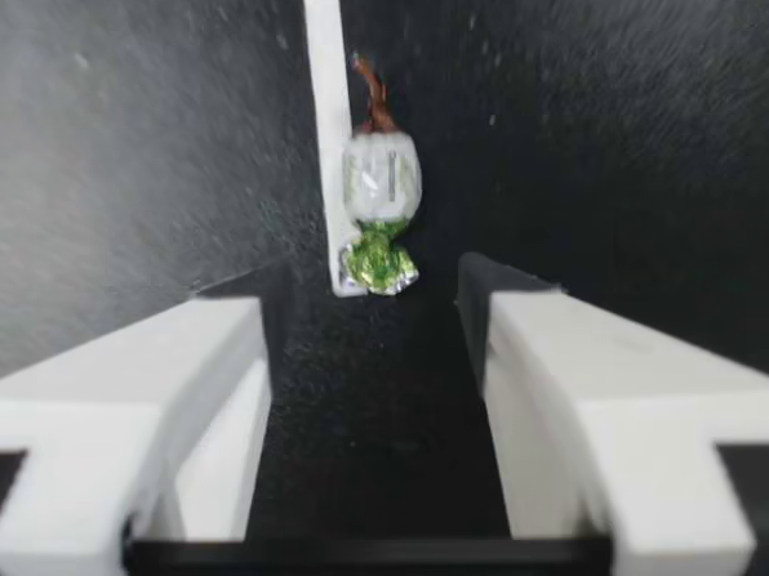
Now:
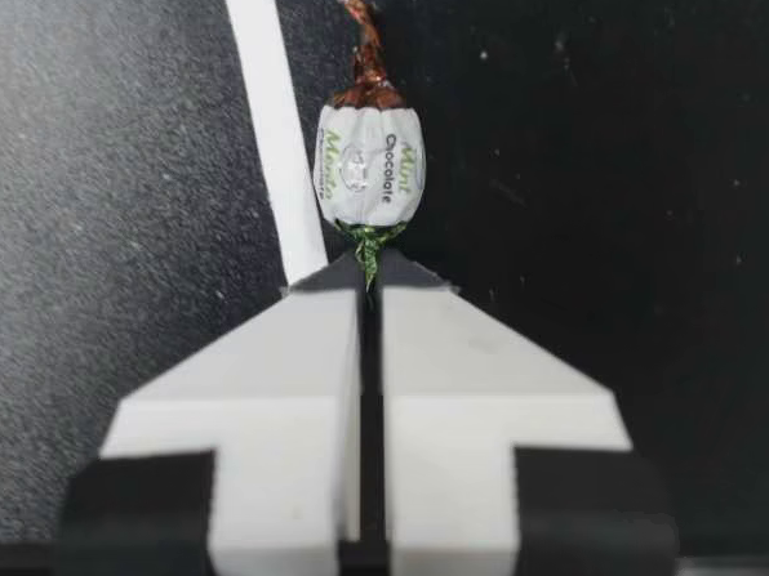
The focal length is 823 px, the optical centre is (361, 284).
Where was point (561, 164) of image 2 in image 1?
[542, 191]
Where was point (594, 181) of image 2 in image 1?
[566, 206]
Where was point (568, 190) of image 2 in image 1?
[547, 211]
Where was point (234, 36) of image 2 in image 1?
[311, 80]
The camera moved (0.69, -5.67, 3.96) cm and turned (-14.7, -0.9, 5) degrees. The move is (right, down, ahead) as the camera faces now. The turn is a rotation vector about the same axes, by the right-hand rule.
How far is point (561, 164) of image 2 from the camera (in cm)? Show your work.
In image 1: (542, 191)
Lens distortion: small
Corrected for the turn = (542, 191) rotated by (14.7, 0.9, -5) degrees = (549, -53)
Shift in y = -53 - 164 = -217 px
Pixels from centre = -53 - 284 = -337 px
Depth = (focal length * move down - pixels from centre * move ahead) / shift = (823 * (-5.67) - (-337) * 3.96) / (-217) = (-4666.41 - (-1334.52)) / (-217) = -3331.89 / (-217) = 15.4 cm
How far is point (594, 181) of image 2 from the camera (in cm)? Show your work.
In image 1: (566, 206)
Lens distortion: small
Corrected for the turn = (566, 206) rotated by (14.7, 0.9, -5) degrees = (576, -38)
Shift in y = -38 - 181 = -219 px
Pixels from centre = -38 - 284 = -322 px
Depth = (focal length * move down - pixels from centre * move ahead) / shift = (823 * (-5.67) - (-322) * 3.96) / (-219) = (-4666.41 - (-1275.12)) / (-219) = -3391.29 / (-219) = 15.5 cm
